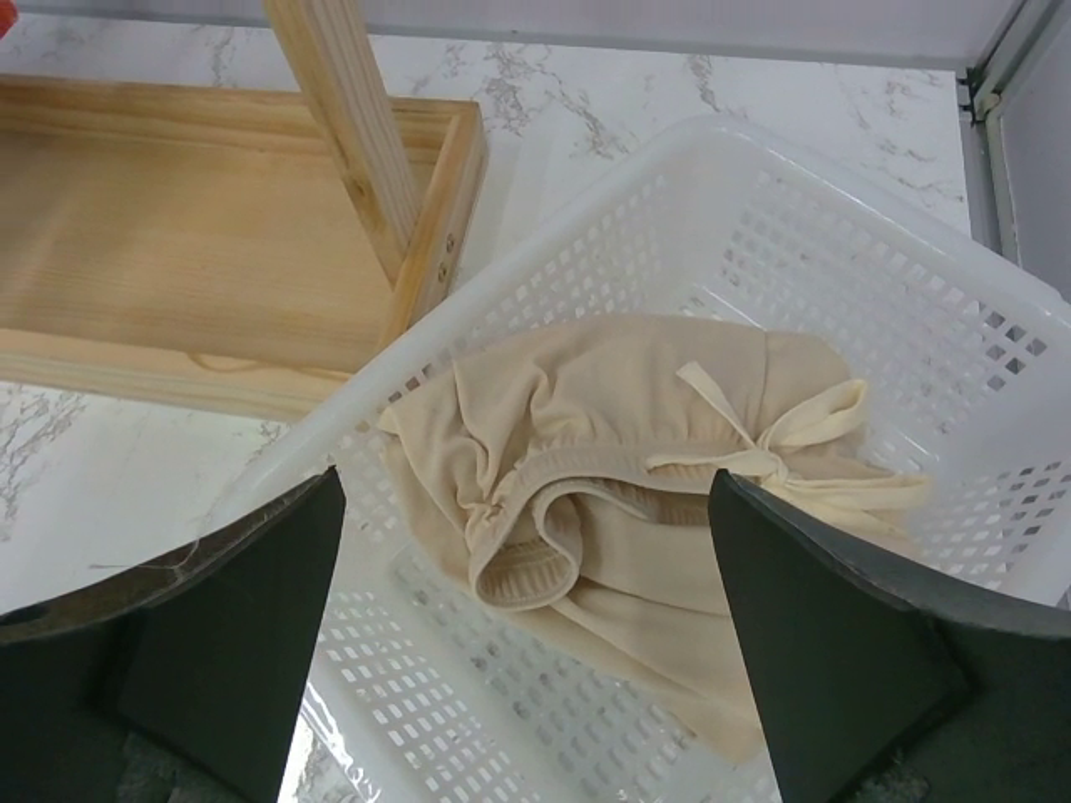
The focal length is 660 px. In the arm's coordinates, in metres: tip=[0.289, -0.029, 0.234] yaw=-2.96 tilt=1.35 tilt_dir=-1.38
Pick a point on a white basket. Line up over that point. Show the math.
White basket: at (437, 703)
Going straight down, the gripper lands at: (552, 618)
Offset right in the image ≈ -0.054 m
Offset up in the image ≈ -0.034 m
Image right, in the arm's axes = (cos(yaw), sin(yaw)) = (cos(-2.96), sin(-2.96)) = (-0.984, -0.181)
Image up, in the arm's axes = (-sin(yaw), cos(yaw)) = (0.181, -0.984)
Move = offset right × image right + offset up × image up = -0.054 × (-0.984, -0.181) + (-0.034) × (0.181, -0.984) = (0.047, 0.043) m
Target = tip + move = (0.289, -0.029) + (0.047, 0.043) = (0.336, 0.014) m
Distance to move = √(0.047² + 0.043²) = 0.064 m
Lined up already (within 0.02 m)? 0.064 ≥ 0.02, so no
